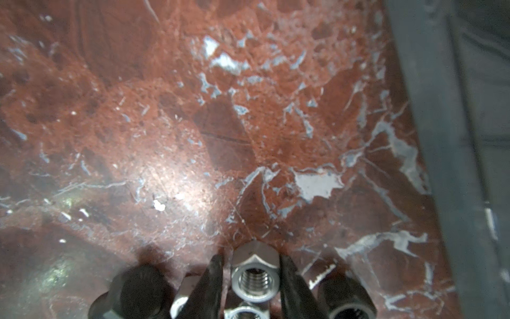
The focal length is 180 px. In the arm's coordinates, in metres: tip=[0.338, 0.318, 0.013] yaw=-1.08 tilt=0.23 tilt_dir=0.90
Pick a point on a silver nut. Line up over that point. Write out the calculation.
Silver nut: at (255, 258)
Going straight down, the gripper lands at: (247, 263)
Error right in the picture ~ 0.004 m
Error up in the picture ~ 0.010 m
Picture right, in the arm's axes = (cos(yaw), sin(yaw)) = (cos(-1.08), sin(-1.08)) = (0.471, -0.882)
Picture up, in the arm's axes = (-sin(yaw), cos(yaw)) = (0.882, 0.471)
Move = error right * picture right + error up * picture up = 0.004 * (0.471, -0.882) + 0.010 * (0.882, 0.471) = (0.011, 0.001) m
Goal = tip + move = (0.338, 0.318) + (0.011, 0.001) = (0.349, 0.319) m
Distance to move = sqrt(0.011**2 + 0.001**2) = 0.011 m
Already lined up (within 0.02 m)? 0.011 < 0.02, so yes
